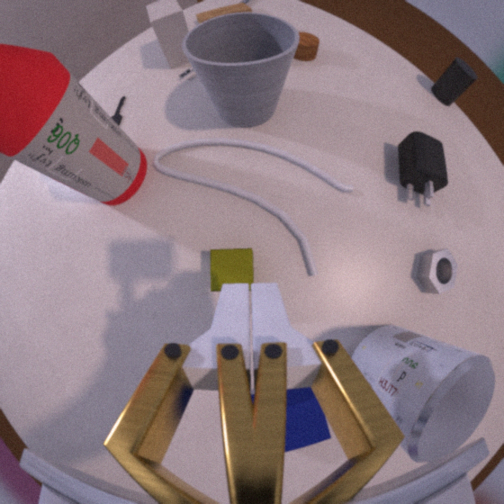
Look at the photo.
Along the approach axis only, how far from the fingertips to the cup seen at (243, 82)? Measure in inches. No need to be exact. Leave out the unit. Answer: 4
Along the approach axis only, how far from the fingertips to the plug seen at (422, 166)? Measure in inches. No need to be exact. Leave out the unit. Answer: 4
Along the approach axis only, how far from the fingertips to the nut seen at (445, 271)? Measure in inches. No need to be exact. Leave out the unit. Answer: 3
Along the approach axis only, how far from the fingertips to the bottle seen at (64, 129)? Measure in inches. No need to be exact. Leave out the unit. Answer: 2
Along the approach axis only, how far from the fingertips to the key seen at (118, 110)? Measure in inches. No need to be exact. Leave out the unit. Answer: 8
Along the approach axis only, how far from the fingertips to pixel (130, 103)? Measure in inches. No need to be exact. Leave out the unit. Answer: 8
